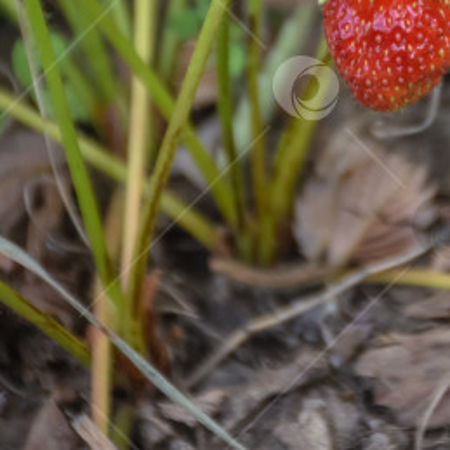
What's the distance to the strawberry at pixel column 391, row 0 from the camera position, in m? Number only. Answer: 0.234
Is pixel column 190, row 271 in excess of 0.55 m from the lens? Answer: No
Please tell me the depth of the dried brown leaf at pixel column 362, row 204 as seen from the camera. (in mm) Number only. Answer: 295
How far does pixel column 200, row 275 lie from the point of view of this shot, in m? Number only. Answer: 0.290
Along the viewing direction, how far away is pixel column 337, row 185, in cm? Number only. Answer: 29.8
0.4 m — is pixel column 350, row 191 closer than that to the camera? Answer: Yes
